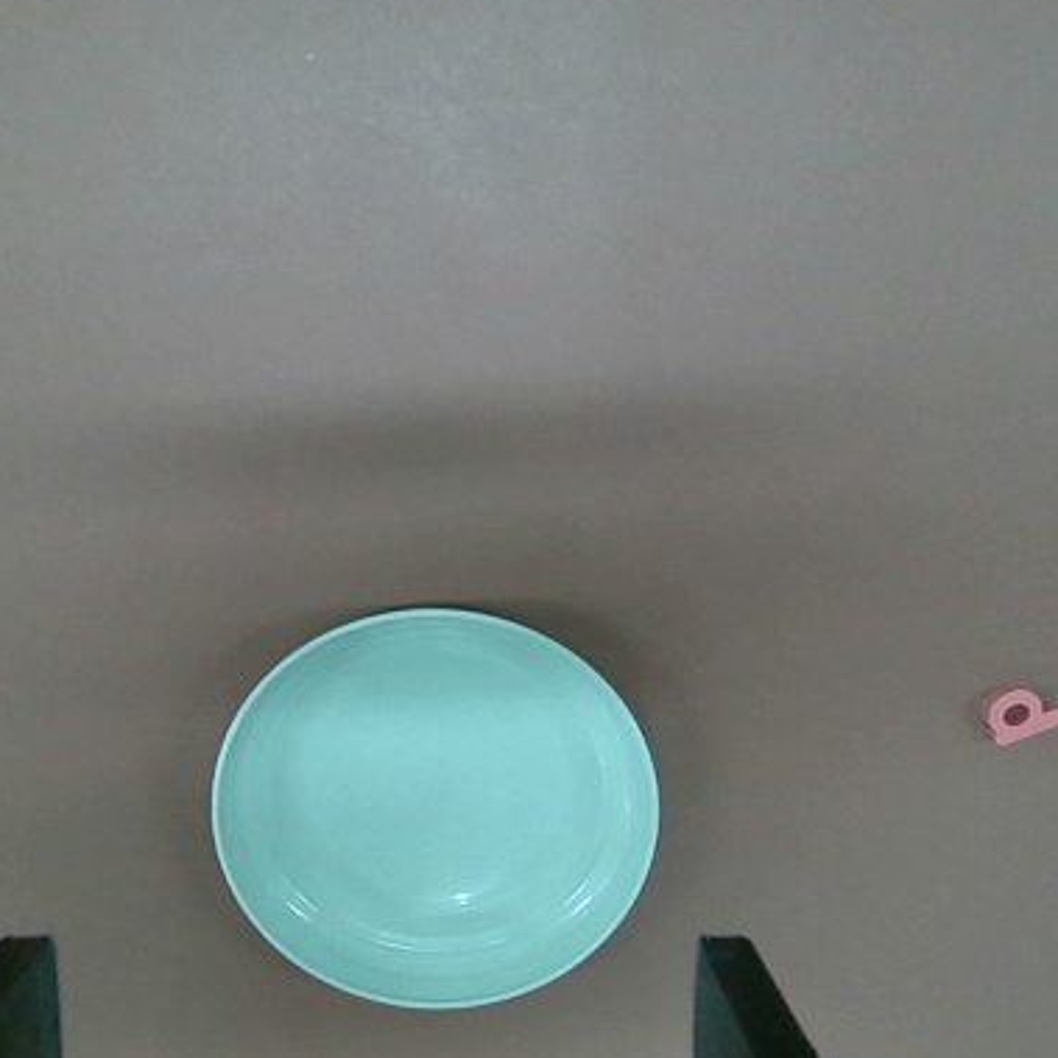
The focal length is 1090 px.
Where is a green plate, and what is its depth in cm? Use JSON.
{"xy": [434, 783], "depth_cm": 49.9}
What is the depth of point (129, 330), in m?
0.45
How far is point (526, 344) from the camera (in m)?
0.45
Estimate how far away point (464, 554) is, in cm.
47.4
